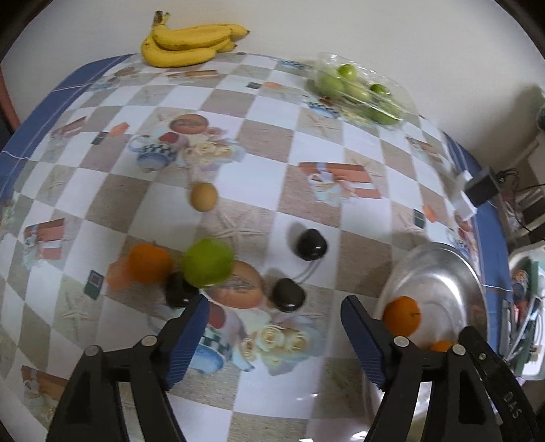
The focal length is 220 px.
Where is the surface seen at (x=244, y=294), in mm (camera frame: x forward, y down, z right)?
(172, 61, -23)

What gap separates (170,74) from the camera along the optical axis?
0.986 feet

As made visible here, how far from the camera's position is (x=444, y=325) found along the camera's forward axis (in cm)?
18.5

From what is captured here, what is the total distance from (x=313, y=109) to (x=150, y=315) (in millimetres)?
333

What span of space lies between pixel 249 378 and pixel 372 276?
0.498 ft

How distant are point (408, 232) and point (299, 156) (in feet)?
0.536

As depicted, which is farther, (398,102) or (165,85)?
(398,102)

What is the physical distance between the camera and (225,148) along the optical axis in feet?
0.768

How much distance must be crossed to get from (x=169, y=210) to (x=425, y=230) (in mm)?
307

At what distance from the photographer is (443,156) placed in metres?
0.344

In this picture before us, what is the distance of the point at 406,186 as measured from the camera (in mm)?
266

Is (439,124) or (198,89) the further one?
(439,124)

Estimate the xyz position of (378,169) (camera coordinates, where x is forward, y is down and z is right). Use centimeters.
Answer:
(26.7, -7.3, 14.3)

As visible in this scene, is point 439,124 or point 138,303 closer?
point 138,303

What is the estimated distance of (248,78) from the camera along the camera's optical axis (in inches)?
12.40

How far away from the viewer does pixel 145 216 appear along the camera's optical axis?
18.6 centimetres

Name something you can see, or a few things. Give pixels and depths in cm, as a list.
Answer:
- bowl [442, 273]: 20.6 cm
- green fruit [208, 262]: 13.5 cm
- brown fruit [239, 285]: 17.4 cm
- small tan fruit [202, 197]: 18.2 cm

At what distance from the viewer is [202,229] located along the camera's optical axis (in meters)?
0.190
